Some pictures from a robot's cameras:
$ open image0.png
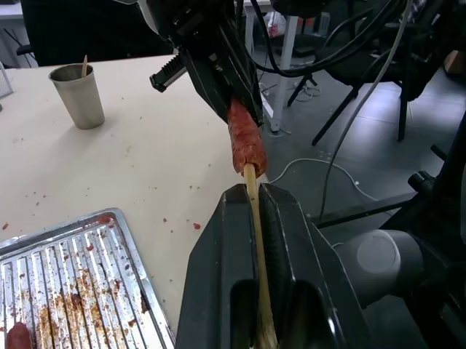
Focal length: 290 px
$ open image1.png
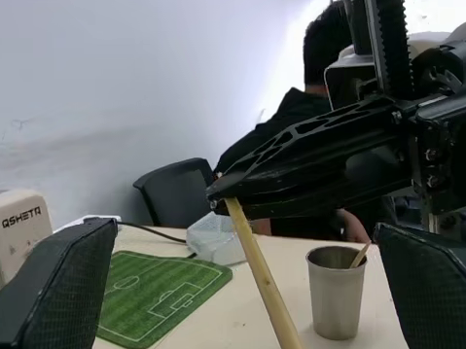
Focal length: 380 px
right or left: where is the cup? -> right
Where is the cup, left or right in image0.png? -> left
